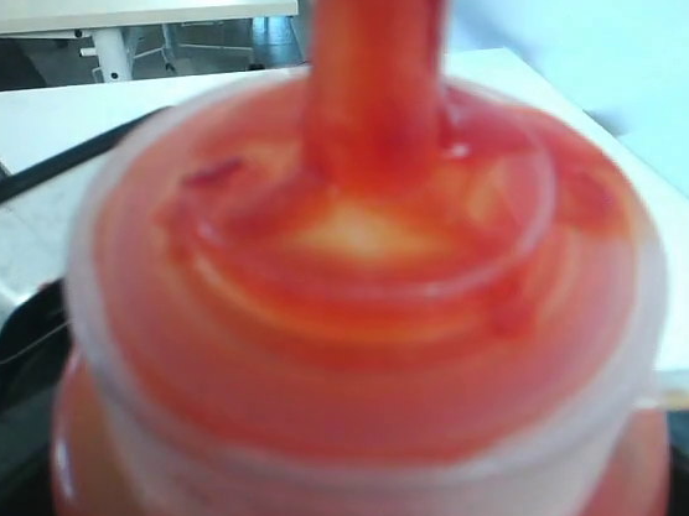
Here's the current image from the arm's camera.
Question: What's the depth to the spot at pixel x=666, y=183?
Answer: 586 mm.

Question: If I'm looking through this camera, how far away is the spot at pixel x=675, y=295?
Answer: That's 467 mm.

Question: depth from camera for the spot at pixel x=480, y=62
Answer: Estimated at 828 mm.

